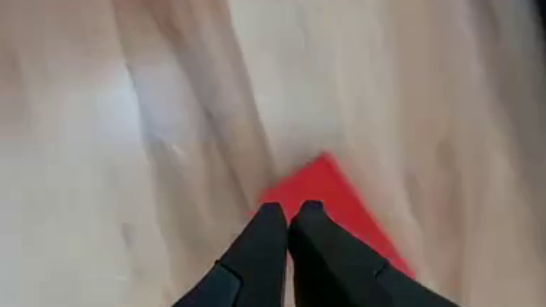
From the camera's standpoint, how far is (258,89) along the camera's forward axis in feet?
0.609

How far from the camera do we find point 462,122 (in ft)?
0.585

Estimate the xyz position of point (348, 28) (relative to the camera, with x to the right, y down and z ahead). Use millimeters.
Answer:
(28, -48, 180)

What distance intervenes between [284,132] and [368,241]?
5.2cm

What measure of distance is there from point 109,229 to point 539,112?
17.4 centimetres

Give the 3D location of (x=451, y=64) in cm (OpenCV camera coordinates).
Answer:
(6.6, -3.3, 17.7)

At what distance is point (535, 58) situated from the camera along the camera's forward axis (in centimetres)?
17.4

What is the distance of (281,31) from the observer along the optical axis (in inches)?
7.21

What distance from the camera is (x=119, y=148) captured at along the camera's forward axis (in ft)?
0.634

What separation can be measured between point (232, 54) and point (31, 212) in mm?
111

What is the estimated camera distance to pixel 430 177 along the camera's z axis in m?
0.181

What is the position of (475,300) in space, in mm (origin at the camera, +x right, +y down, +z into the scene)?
(77, 56, 183)

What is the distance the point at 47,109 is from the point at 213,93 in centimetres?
7.3

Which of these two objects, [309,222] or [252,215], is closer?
[309,222]

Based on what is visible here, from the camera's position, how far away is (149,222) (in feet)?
0.637

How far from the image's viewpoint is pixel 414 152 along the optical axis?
18.1 cm

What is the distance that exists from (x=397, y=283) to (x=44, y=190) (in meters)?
0.173

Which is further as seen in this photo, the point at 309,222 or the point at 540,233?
the point at 540,233

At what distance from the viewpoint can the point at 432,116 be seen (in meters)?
0.179

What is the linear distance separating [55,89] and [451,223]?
0.168m
